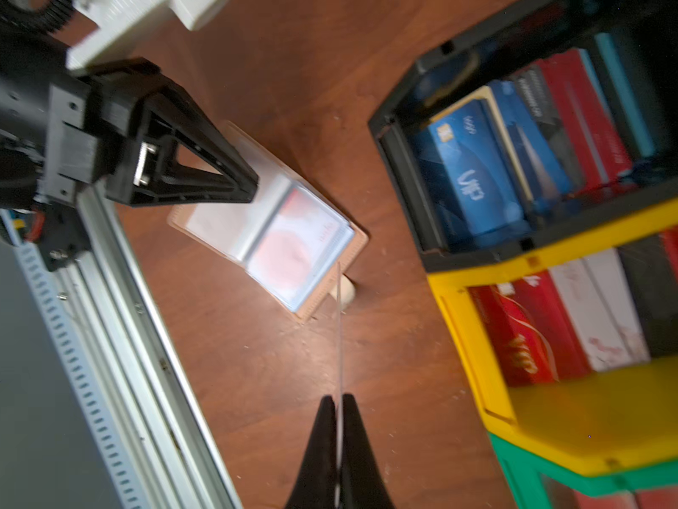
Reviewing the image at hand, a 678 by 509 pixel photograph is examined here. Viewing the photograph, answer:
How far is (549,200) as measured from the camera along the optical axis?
0.663 ft

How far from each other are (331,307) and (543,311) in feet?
0.560

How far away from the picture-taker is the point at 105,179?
18.3 cm

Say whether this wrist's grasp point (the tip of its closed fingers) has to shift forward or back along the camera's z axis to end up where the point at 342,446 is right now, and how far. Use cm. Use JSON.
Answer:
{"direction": "back", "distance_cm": 2.4}

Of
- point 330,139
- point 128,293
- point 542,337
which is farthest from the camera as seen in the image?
point 128,293

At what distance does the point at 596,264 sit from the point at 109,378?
50.5cm

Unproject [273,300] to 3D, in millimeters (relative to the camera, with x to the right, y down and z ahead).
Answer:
(-66, 43, 290)

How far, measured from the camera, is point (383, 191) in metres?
0.252

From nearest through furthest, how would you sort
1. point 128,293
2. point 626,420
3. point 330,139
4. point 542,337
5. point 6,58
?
point 6,58, point 626,420, point 542,337, point 330,139, point 128,293

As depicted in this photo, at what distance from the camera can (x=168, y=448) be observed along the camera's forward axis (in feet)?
1.129

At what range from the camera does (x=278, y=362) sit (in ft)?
0.970

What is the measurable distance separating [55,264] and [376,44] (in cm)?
43.1

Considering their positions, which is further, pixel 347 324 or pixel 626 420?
pixel 347 324

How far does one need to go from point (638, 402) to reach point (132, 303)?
46.7 cm

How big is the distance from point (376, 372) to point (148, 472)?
1.036 ft

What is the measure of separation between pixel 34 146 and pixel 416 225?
0.776 feet

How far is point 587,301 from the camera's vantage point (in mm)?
206

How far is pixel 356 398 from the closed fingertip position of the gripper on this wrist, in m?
0.201

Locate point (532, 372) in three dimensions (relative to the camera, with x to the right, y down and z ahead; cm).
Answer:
(15.1, 8.6, 22.5)

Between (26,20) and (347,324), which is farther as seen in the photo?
(347,324)

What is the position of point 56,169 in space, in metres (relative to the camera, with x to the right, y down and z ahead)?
(-0.152, -0.043, 0.152)

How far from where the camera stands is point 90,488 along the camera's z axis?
1.248ft

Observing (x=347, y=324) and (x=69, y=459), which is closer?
(x=347, y=324)

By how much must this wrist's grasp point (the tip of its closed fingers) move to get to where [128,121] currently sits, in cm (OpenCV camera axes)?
(-11.4, -11.7, 6.0)

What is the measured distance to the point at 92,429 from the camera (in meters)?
0.368

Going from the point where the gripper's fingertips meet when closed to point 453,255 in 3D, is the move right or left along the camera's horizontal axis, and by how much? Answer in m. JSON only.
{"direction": "right", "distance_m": 0.077}

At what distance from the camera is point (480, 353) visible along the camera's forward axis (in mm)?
206
